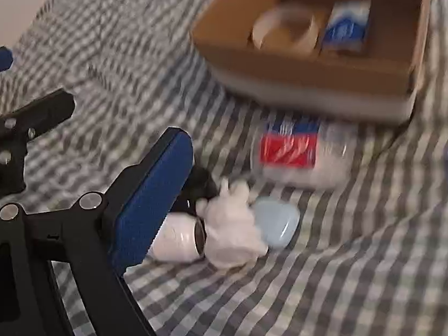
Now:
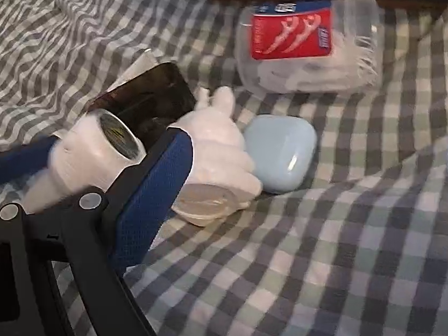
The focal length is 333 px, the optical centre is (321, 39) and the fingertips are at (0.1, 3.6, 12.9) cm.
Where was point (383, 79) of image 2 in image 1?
[349, 180]
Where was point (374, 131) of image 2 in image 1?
[338, 217]
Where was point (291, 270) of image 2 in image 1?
[277, 295]
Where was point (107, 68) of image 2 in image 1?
[145, 143]
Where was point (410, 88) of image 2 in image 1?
[366, 190]
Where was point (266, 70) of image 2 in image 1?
[269, 169]
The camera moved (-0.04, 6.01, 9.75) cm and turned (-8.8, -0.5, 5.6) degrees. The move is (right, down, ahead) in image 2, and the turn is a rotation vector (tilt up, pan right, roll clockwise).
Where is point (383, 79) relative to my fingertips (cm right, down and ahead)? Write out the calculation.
Same point in image 1: (349, 180)
Lens distortion: too large to triangulate
Estimated depth ≈ 21.8 cm
Right of the camera = (x − centre x) × depth ÷ focal length = (383 − 321) × 21.8 ÷ 333 = 4.1 cm
Down from the camera = (y − centre y) × depth ÷ focal length = (79 − 39) × 21.8 ÷ 333 = 2.6 cm
Offset = (right, down, depth) − fingertips = (4.1, 2.6, 21.8) − (0.1, 3.6, 12.9) = (4.0, -1.0, 8.9) cm
Between the fingers? no
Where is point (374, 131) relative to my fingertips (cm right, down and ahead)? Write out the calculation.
Same point in image 1: (338, 217)
Lens distortion: too large to triangulate
Estimated depth ≈ 18.8 cm
Right of the camera ≈ 3.1 cm
Down from the camera ≈ 5.4 cm
Offset = (right, down, depth) − fingertips = (3.1, 5.4, 18.8) − (0.1, 3.6, 12.9) = (3.0, 1.8, 5.9) cm
Between the fingers? no
